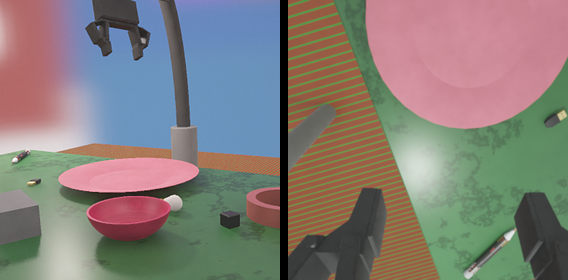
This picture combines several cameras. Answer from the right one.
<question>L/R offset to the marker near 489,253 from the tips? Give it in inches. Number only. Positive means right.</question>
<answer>3.8</answer>
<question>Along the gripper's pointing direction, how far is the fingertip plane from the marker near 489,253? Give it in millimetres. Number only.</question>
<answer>122</answer>
